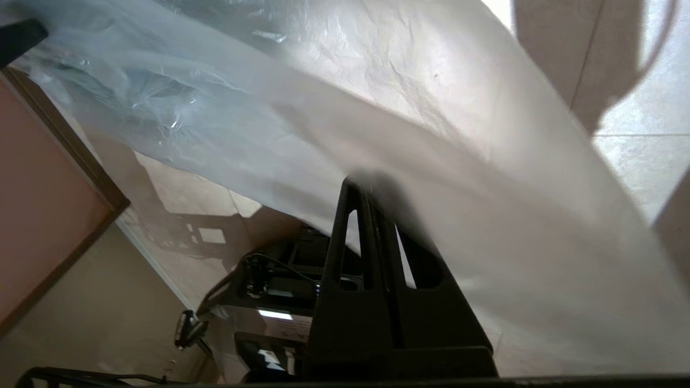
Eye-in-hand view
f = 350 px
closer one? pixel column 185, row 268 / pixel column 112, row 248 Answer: pixel column 112, row 248
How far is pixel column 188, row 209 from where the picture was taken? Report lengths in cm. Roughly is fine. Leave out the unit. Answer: 83
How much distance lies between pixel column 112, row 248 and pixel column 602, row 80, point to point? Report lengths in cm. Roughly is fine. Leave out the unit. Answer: 107
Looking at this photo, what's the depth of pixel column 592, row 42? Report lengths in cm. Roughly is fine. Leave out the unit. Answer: 43
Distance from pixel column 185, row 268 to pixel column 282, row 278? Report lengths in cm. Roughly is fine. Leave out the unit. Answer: 60
